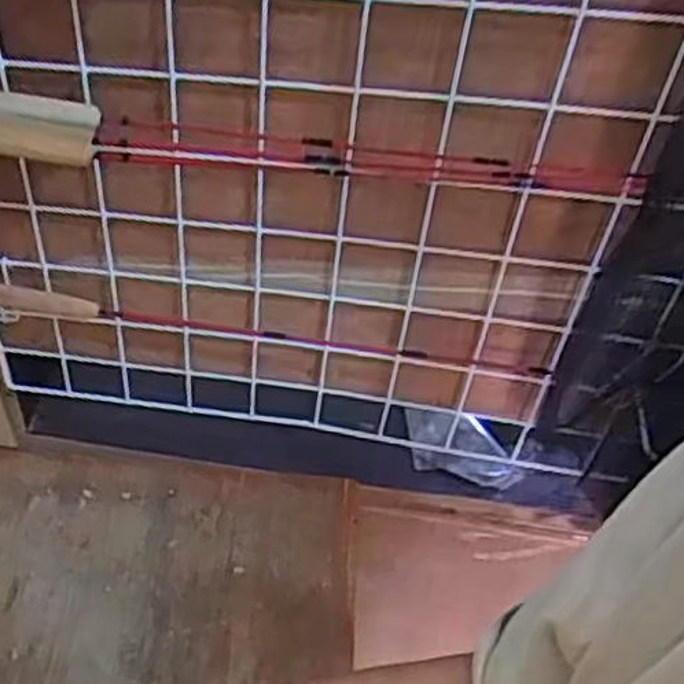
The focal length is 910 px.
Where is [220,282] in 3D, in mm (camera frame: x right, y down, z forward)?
(-98, -46, 724)

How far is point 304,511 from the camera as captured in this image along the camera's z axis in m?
0.766

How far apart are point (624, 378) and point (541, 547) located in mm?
266

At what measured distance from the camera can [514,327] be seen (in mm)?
729

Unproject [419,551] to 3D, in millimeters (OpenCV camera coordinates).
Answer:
(79, 220, 951)

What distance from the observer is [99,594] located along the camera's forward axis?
2.261 ft

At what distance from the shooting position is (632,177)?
619 mm

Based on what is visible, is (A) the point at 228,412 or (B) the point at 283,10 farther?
(A) the point at 228,412

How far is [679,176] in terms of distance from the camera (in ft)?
2.054

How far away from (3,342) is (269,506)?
0.918 feet

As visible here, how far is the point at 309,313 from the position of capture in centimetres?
73.9

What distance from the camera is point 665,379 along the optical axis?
0.733 metres

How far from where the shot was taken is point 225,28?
579 mm

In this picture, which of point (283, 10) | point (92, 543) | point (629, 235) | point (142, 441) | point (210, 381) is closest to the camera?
point (283, 10)

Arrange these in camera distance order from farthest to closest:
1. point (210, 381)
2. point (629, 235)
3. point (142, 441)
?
1. point (142, 441)
2. point (210, 381)
3. point (629, 235)

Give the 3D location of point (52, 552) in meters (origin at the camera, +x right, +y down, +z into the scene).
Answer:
(-0.237, 0.173, 0.707)

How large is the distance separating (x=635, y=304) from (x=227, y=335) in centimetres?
30.6

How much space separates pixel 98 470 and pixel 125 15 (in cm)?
37.2

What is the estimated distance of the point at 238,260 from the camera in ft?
2.317

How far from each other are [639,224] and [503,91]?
0.423 feet

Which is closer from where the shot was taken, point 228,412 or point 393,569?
point 228,412

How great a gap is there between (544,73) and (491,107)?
0.112 feet

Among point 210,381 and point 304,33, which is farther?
point 210,381
